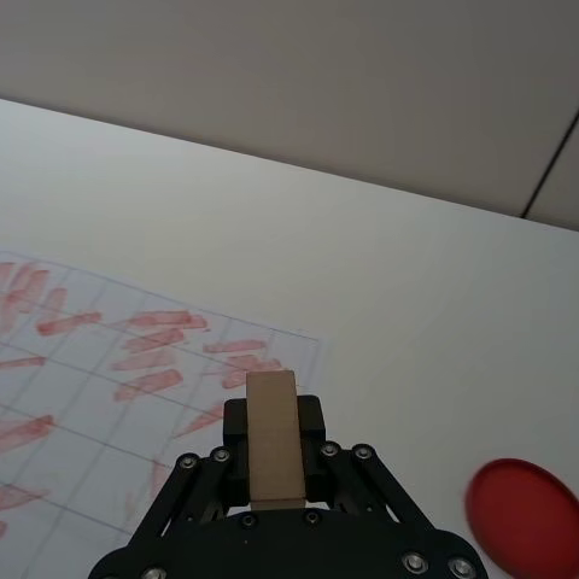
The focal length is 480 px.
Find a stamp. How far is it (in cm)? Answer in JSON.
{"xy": [274, 440], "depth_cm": 15.4}
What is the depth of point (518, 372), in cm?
32.0
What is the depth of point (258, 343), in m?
0.33
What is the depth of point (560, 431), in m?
0.29
